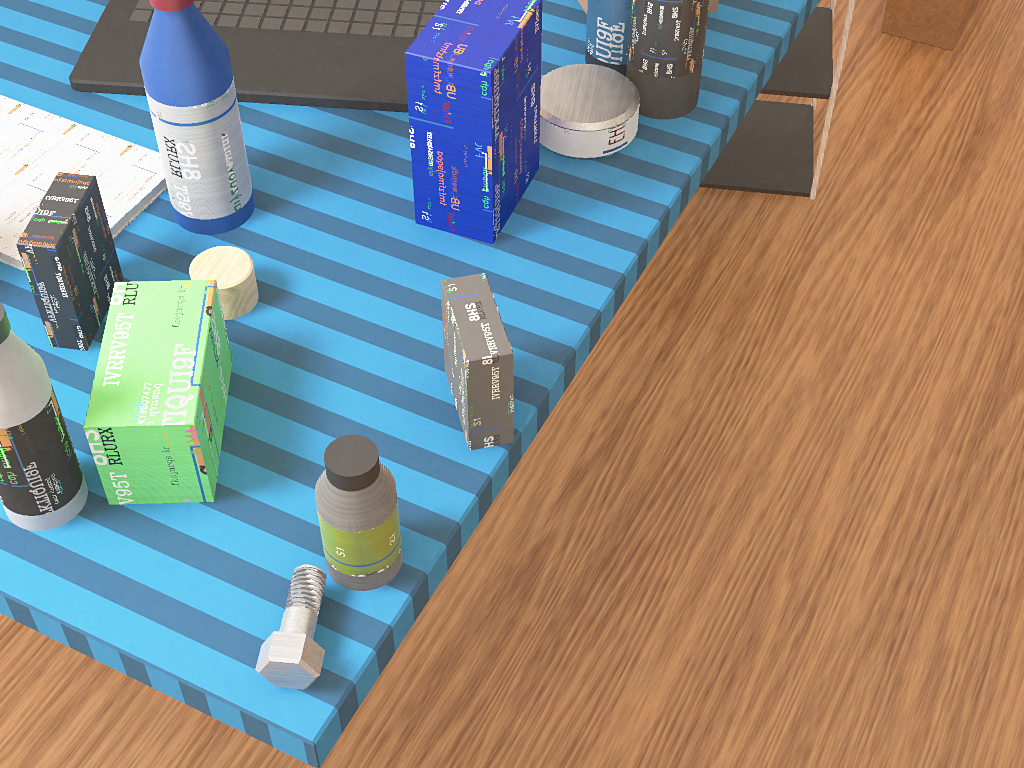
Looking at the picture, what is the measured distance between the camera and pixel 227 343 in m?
0.95

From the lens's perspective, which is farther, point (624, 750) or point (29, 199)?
point (624, 750)

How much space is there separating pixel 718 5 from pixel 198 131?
508mm

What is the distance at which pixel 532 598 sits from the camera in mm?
1888

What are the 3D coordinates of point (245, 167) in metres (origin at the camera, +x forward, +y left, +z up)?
(1.040, 0.193, 0.157)

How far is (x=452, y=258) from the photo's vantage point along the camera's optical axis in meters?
1.04

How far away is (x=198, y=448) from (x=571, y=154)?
0.41 m

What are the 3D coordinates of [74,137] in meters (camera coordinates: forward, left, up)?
(1.114, 0.340, 0.192)

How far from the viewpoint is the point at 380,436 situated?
36.33 inches

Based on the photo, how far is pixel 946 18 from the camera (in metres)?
2.68

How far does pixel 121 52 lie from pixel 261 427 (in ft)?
1.42

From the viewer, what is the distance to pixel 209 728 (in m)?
1.76

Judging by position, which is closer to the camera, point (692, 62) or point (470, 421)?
point (470, 421)

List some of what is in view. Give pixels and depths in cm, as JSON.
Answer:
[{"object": "bottle", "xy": [358, 515], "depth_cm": 79.1}]

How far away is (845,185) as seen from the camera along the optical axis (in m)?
2.46

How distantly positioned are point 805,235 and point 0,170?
155.7 centimetres

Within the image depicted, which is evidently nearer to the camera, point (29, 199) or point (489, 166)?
point (489, 166)

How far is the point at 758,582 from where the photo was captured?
1906 millimetres
